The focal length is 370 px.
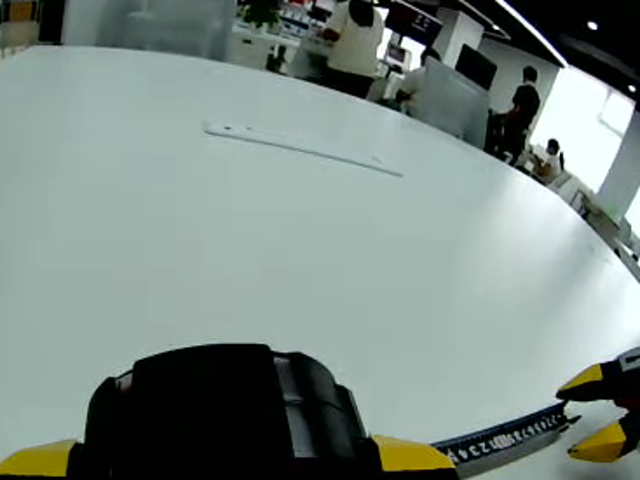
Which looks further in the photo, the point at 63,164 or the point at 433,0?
the point at 433,0

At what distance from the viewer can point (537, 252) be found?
53.0 centimetres

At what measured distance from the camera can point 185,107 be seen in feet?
1.506

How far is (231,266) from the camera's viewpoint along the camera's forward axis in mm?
236

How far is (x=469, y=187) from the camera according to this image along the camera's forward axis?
642 millimetres

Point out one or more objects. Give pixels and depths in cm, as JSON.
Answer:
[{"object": "case", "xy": [224, 438], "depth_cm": 6.7}]

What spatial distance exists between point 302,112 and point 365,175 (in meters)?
0.219

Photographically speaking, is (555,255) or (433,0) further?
(433,0)

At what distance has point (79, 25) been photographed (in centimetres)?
327.9

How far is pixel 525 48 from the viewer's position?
17.840 ft

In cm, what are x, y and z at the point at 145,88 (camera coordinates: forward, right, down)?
(48.6, -25.3, -23.7)

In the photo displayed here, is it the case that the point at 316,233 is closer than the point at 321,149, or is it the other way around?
the point at 316,233

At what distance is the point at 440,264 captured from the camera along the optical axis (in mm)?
349

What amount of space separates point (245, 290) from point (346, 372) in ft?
0.260

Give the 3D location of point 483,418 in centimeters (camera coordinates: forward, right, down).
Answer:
(21.1, 11.5, 11.3)

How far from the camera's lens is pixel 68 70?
47.8 centimetres

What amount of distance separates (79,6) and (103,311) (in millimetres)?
4959

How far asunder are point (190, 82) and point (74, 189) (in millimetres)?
409
